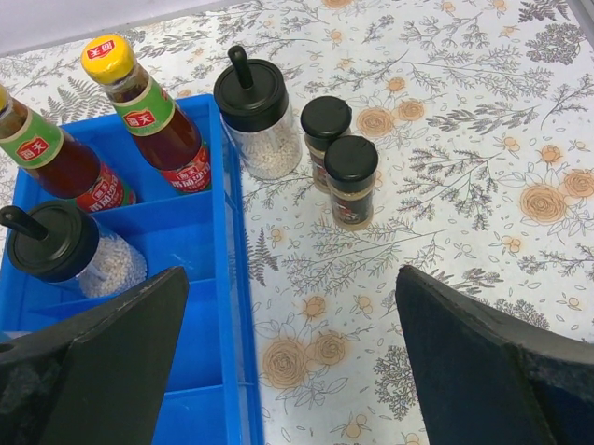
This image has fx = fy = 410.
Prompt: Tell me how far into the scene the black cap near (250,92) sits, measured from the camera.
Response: About 33.7 centimeters.

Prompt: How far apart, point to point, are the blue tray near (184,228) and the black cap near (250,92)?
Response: About 15.8 centimeters.

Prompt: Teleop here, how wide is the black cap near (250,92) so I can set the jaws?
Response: About 6.6 centimeters.

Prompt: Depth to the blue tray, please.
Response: About 41.7 centimeters.

